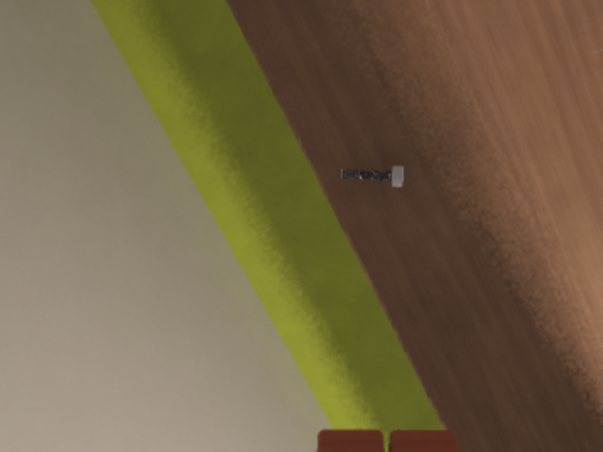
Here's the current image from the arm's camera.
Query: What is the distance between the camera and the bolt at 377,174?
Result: 37.2 cm.
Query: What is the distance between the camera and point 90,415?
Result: 57.5 cm.
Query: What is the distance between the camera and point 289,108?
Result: 37.3 cm.
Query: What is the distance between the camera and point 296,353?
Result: 111.6 cm.
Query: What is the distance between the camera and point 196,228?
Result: 97.1 cm.
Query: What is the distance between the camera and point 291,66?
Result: 36.6 cm.
